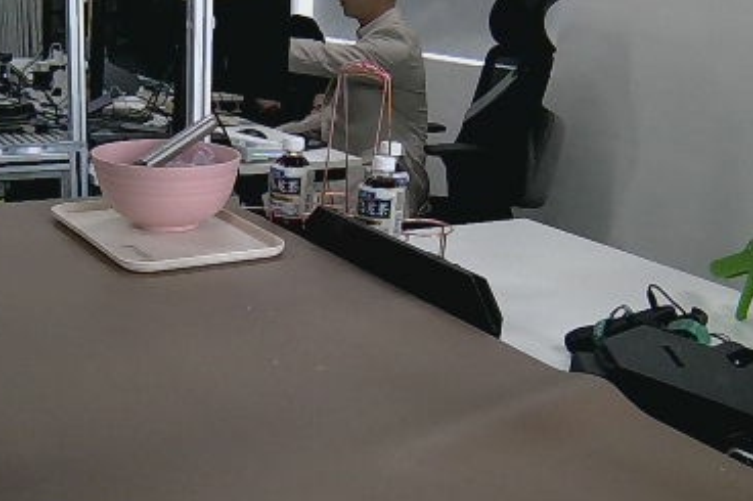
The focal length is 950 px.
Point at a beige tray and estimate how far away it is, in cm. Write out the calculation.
Pixel: (230, 236)
Edge pixels: (79, 233), (283, 247)
Apparent size = sqrt((283 - 79)^2 + (247 - 233)^2) = 204 px
Actual size: about 25.7 cm
Depth = focal length * actual size / apparent size = 950 * 25.7 / 204 = 119.7 cm
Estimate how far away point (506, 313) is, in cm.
132.1
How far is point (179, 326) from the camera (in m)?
0.94
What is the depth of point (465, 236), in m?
1.71
